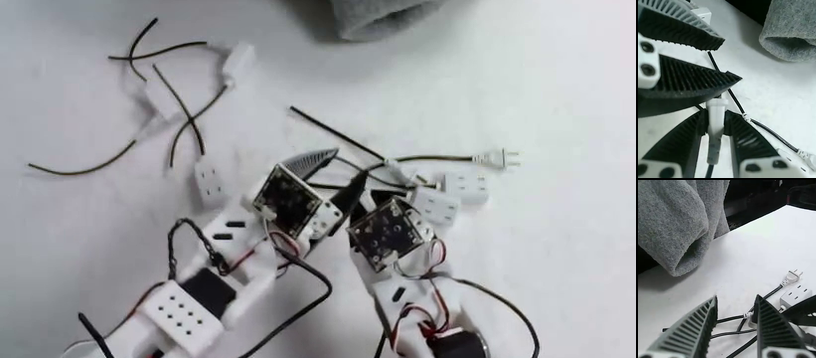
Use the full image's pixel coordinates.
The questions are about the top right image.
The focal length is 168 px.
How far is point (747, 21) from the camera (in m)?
0.442
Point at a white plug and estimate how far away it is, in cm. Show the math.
Pixel: (715, 122)
Opposite edges: (708, 163), (717, 98)
Span in pixels = √((717 − 708)² + (163 − 98)²) = 66 px
True span ≈ 4.8 cm
Depth = focal length × true span / span in pixels = 168 × 4.8 / 66 = 12.2 cm
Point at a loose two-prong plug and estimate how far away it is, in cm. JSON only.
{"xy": [809, 160], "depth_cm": 25.3}
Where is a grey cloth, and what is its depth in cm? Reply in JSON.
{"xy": [804, 33], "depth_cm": 27.5}
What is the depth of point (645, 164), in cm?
7.3
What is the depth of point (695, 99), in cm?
8.7
